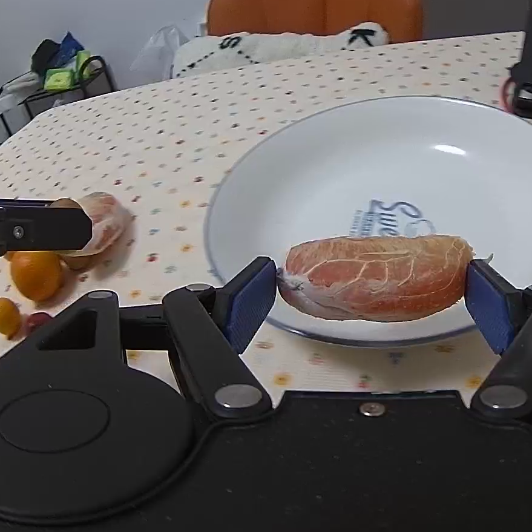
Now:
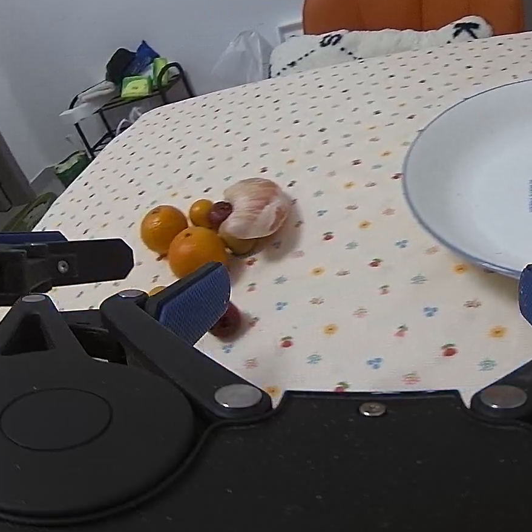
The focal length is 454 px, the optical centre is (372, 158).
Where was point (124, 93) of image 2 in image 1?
[47, 85]
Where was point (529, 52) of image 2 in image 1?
[408, 64]
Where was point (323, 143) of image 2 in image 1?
[176, 157]
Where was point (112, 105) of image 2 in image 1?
[36, 97]
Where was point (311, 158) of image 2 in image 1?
[161, 173]
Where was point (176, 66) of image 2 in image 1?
[99, 59]
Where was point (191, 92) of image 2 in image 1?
[113, 86]
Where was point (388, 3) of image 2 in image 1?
[292, 6]
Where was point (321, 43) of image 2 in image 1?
[221, 45]
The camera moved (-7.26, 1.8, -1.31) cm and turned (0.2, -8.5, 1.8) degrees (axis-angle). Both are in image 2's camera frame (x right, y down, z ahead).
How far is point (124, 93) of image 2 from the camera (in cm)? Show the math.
Match in image 1: (47, 85)
Lens distortion: too large to triangulate
Estimated depth ≈ 174.2 cm
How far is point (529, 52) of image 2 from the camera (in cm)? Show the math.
Match in image 1: (408, 64)
Lens distortion: too large to triangulate
Estimated depth ≈ 48.0 cm
